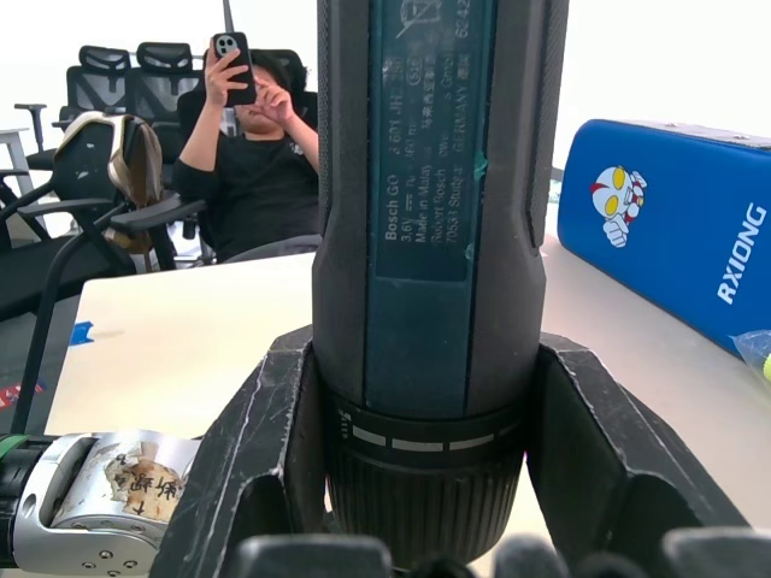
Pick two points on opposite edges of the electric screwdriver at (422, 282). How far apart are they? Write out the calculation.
True size ≈ 3.4 cm
Endpoints: (313, 280), (543, 285)
Size in the image = √((543 − 313)² + (285 − 280)²) = 230 px
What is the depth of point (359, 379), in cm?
7.1
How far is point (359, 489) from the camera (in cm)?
7.9
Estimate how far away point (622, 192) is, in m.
0.592
